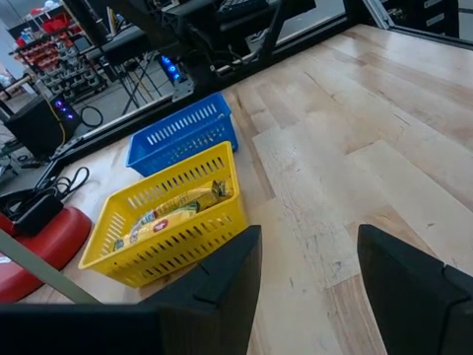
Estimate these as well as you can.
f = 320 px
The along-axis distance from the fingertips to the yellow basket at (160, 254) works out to 15.0 centimetres.
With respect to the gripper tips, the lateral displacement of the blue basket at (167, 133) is 19.4 centimetres to the left.
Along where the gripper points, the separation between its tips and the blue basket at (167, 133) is 40.1 centimetres.
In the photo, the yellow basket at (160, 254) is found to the left of the gripper.
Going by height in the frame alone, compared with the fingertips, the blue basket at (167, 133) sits higher.
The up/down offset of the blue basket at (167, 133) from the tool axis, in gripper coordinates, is 4.6 centimetres down.
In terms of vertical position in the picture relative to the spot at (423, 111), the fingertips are further down.
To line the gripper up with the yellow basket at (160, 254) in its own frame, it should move 12.1 centimetres to the left and 10.5 centimetres down.
